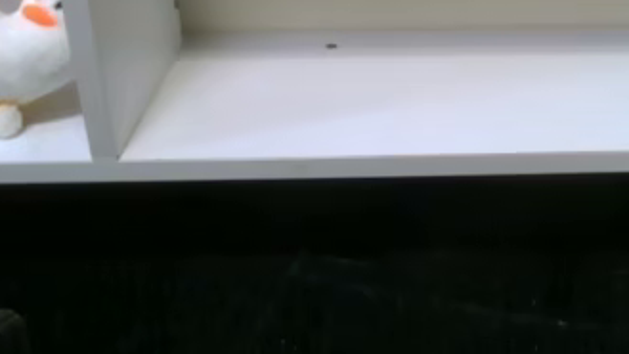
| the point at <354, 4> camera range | 48 centimetres. |
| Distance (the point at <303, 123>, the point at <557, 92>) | 16 centimetres. |
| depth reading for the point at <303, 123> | 35 centimetres. |
